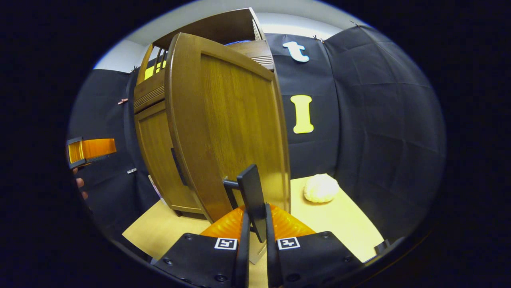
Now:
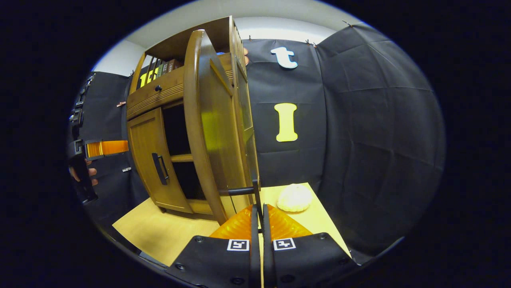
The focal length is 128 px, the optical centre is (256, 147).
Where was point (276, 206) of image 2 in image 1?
[302, 198]
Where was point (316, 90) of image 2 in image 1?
[328, 83]
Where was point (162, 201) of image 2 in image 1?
[177, 203]
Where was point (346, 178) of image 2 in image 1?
[361, 168]
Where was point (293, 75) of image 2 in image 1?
[306, 69]
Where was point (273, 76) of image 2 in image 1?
[287, 69]
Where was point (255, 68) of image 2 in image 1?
hidden
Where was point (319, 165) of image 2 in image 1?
[333, 157]
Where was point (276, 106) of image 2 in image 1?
[292, 98]
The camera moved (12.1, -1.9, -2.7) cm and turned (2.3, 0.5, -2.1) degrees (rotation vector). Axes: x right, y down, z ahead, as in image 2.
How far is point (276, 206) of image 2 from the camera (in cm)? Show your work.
In image 1: (302, 198)
Lens distortion: too large to triangulate
Estimated depth ≈ 60.3 cm
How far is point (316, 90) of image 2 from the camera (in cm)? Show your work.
In image 1: (328, 83)
Lens distortion: too large to triangulate
Estimated depth ≈ 88.1 cm
